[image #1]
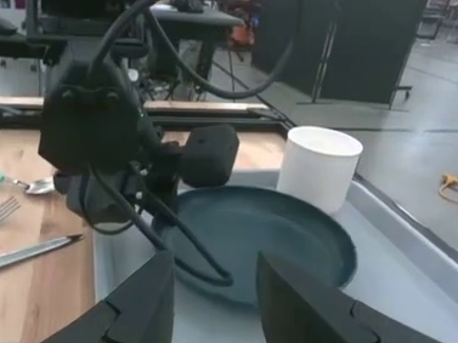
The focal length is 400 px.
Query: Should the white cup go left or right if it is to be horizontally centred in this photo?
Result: left
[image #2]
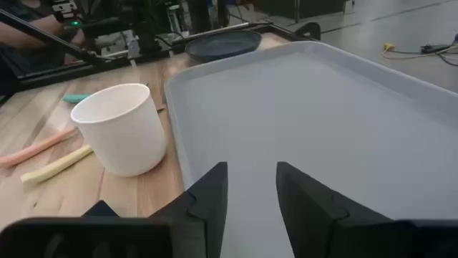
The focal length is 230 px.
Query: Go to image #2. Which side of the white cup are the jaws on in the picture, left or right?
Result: right
